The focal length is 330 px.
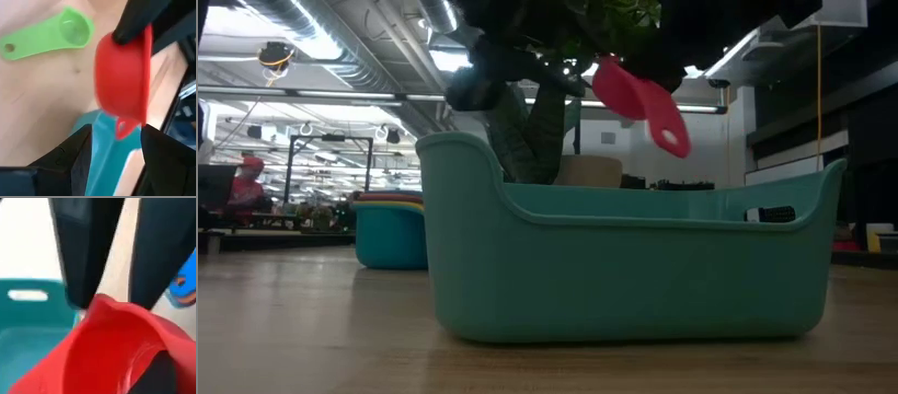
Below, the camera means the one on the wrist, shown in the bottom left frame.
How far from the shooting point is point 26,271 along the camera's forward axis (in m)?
0.382

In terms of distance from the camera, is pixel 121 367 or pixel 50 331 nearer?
pixel 121 367

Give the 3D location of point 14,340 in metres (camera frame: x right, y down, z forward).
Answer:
(-0.075, 0.043, 0.321)

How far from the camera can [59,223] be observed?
12.2 cm

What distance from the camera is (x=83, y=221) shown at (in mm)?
115

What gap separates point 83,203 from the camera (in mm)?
113

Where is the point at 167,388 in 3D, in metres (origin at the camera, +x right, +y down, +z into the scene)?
(0.016, 0.021, 0.072)

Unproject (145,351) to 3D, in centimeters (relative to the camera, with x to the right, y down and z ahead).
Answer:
(2.0, 2.2, 12.8)

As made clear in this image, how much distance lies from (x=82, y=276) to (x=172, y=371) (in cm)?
5.5

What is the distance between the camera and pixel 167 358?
0.305 ft

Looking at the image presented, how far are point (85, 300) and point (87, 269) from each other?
0.014 m

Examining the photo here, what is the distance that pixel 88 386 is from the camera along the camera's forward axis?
133 millimetres

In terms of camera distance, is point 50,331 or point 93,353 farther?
point 50,331

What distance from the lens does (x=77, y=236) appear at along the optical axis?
11.8 centimetres

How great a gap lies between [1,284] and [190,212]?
0.192m

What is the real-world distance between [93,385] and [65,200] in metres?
0.072

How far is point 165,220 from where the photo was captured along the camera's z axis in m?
0.145

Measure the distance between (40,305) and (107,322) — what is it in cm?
17.8

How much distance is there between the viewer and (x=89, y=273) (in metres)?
0.123
